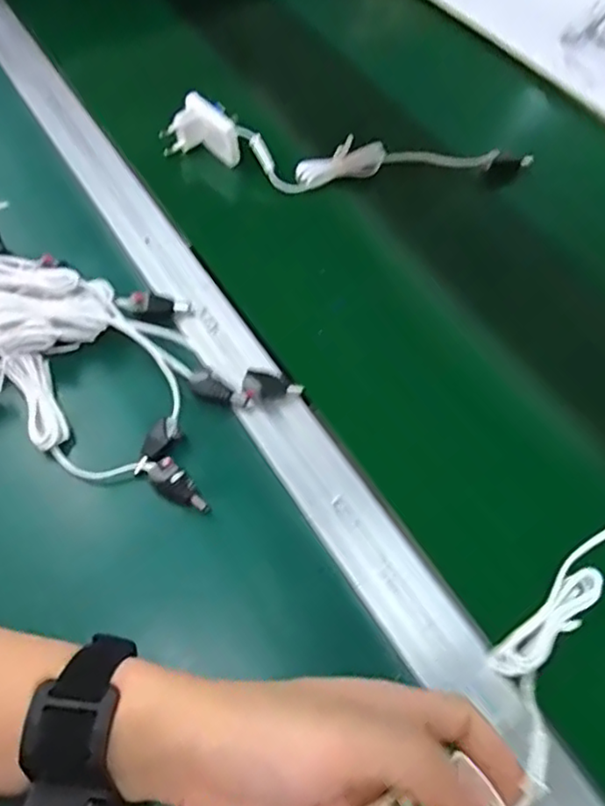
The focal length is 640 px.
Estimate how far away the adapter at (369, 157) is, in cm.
53.8
